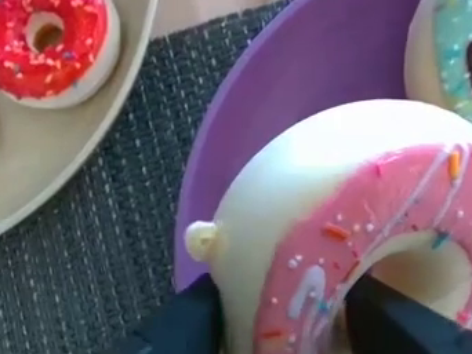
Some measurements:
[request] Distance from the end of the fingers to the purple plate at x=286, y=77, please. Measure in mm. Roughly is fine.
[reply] 78
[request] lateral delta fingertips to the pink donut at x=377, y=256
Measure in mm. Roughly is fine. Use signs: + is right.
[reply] 15
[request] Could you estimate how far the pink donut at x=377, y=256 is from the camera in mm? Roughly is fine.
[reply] 89
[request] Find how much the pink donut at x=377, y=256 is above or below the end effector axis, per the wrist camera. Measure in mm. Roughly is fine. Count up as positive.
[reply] 18
